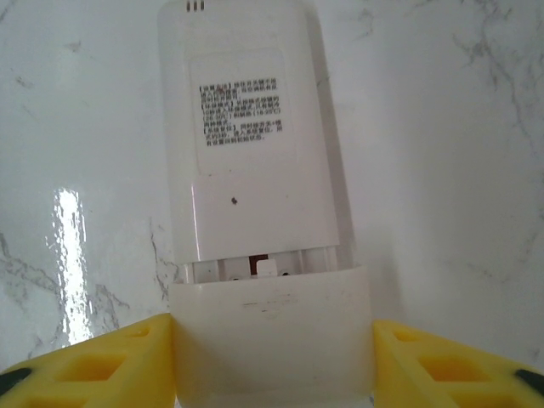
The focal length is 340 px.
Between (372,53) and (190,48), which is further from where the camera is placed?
(372,53)

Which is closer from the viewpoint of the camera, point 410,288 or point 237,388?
point 237,388

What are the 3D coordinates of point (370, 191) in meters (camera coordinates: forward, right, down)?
(0.124, 0.036, -0.006)

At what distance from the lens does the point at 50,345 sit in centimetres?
11.2

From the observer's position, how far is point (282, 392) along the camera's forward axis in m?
0.083

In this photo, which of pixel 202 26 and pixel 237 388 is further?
pixel 202 26

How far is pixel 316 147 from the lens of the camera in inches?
4.26

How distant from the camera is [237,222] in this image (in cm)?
10.3

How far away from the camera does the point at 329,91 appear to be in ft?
0.425

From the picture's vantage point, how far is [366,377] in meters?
0.084

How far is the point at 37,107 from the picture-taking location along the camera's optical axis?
125mm

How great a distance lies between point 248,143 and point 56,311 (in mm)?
88

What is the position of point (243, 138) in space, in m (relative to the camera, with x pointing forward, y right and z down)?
(0.107, -0.009, -0.022)

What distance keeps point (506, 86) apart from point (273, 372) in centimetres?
13.9

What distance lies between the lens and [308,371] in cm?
8.3

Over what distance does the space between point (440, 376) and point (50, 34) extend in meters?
0.170

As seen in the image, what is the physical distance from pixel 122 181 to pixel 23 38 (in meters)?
0.070
